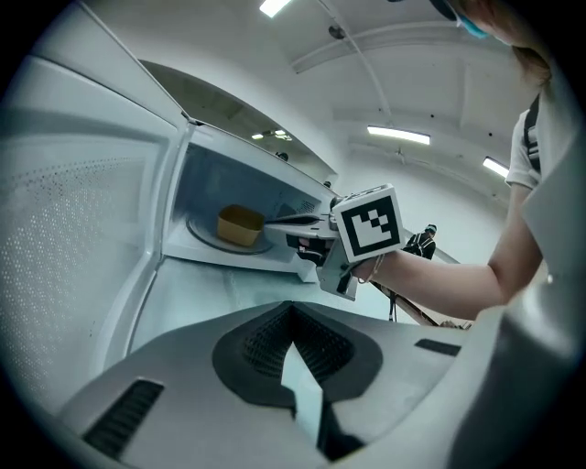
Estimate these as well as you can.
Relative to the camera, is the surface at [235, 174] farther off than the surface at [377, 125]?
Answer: No.
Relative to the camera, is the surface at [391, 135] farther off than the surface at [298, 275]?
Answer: Yes.
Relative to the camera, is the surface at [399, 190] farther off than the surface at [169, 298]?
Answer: Yes.
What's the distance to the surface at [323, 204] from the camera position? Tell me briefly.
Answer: It's 312 millimetres away.
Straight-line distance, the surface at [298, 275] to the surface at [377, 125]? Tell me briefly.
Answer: The distance is about 3738 millimetres.
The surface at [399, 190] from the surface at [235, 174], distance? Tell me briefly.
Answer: ~3869 millimetres
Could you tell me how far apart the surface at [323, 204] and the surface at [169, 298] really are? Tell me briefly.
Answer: Around 348 millimetres.
